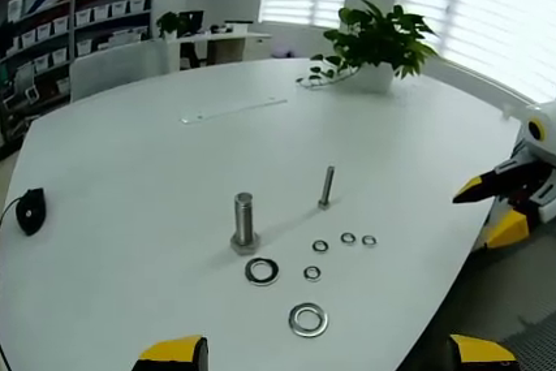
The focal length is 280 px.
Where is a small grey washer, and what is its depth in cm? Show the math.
Location: (309, 306)
Endpoints: (289, 320), (327, 320)
Size in the image = 327 - 289 = 38 px
Physical size ≈ 3.6 cm
Depth = focal length · physical size / size in the image = 280 · 3.6 / 38 = 26.5 cm
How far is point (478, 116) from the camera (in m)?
1.111
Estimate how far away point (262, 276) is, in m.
0.277
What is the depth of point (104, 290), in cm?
22.0
